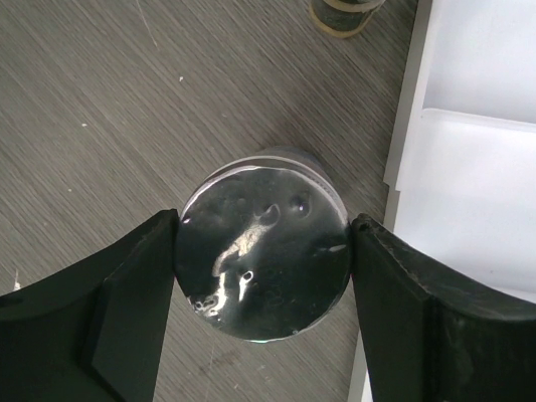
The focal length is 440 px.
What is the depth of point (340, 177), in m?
0.277
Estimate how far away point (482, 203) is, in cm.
26.7
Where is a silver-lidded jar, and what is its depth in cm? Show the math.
Location: (261, 241)
Edges: (185, 293), (342, 202)
Apparent size = sqrt((342 - 185)^2 + (293 - 202)^2) = 181 px
Real size ≈ 5.6 cm
Distance = focal length * real size / apparent size = 440 * 5.6 / 181 = 13.6 cm
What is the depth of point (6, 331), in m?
0.050
